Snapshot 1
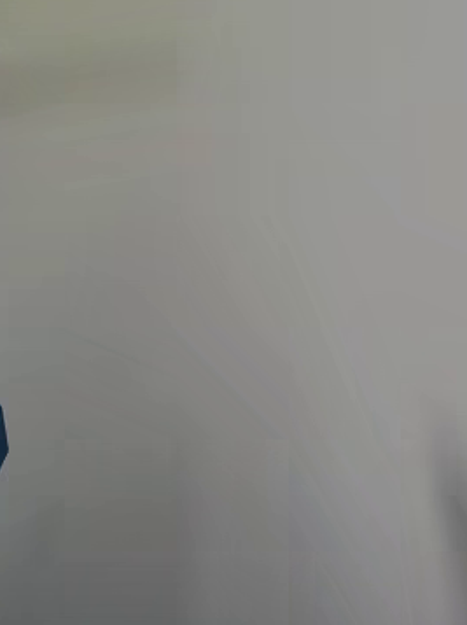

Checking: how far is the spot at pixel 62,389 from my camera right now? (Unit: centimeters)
22.2
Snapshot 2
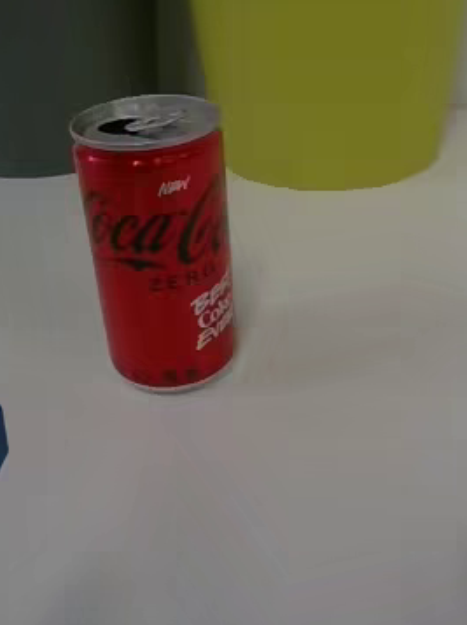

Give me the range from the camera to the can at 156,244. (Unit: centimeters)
22.8
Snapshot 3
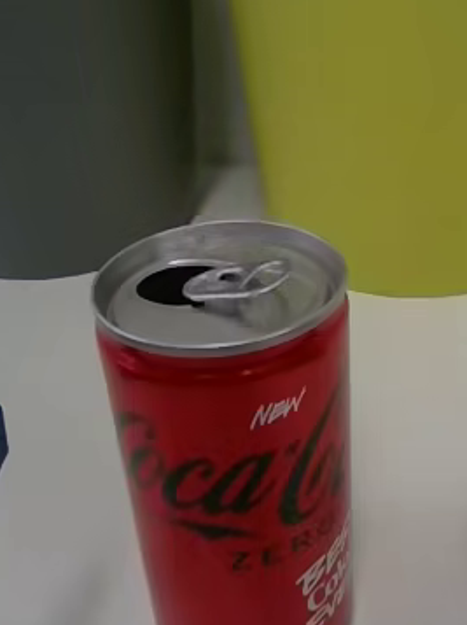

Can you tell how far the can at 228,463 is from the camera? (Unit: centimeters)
12.9
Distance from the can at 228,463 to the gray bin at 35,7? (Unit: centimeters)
24.6
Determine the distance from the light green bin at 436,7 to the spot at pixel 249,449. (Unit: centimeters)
19.4
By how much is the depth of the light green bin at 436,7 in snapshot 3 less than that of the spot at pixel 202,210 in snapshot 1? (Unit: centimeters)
3.7
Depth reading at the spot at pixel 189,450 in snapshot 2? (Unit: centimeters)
24.8
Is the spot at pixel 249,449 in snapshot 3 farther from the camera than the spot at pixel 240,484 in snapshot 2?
No
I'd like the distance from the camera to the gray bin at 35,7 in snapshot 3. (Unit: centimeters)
29.3
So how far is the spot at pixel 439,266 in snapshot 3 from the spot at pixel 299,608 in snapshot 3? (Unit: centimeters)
19.6
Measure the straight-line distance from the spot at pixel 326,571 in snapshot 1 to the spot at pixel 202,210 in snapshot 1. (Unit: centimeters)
14.7
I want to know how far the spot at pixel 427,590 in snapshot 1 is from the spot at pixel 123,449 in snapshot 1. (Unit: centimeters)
9.1
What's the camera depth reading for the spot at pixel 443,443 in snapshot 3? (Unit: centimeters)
24.1
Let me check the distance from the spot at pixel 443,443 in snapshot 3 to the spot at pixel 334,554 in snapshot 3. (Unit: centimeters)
9.7
